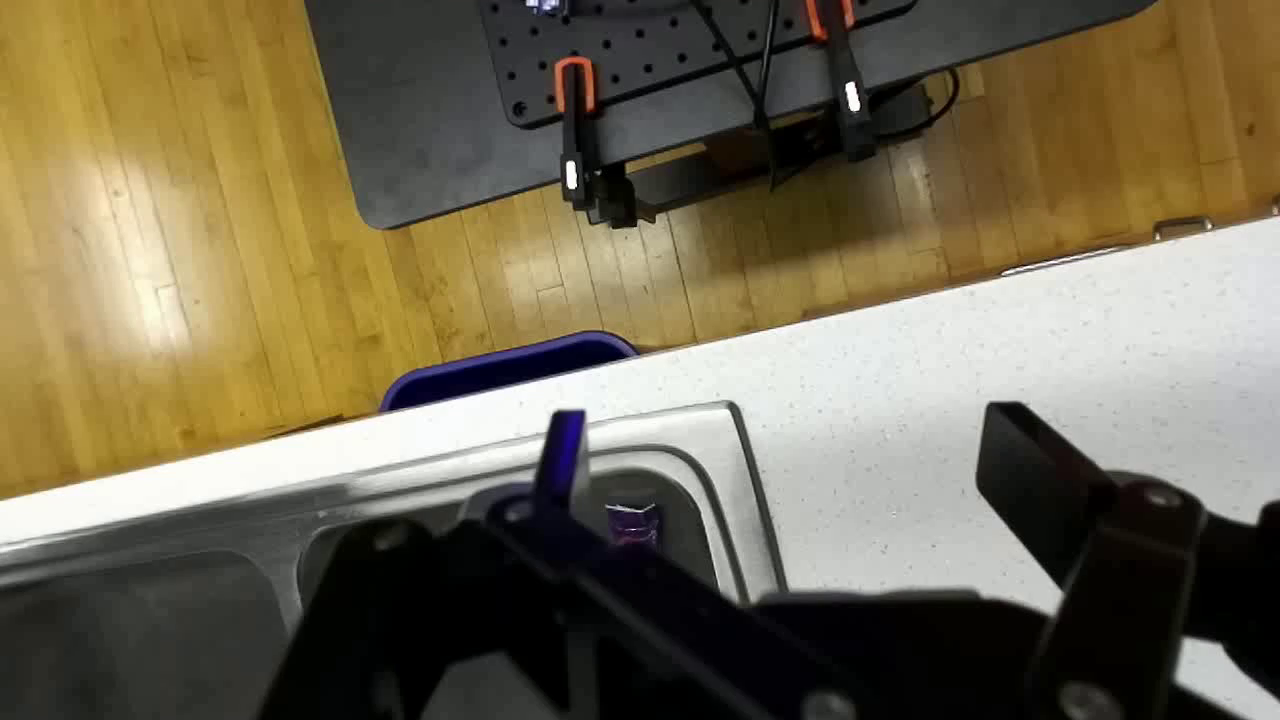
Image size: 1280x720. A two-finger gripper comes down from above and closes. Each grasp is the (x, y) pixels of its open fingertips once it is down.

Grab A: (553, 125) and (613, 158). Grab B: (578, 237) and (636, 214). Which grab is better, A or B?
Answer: A

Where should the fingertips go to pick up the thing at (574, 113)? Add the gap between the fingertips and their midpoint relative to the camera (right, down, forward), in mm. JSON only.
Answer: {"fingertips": [[558, 138], [601, 129]], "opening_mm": 34, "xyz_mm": [-50, -162, 544]}

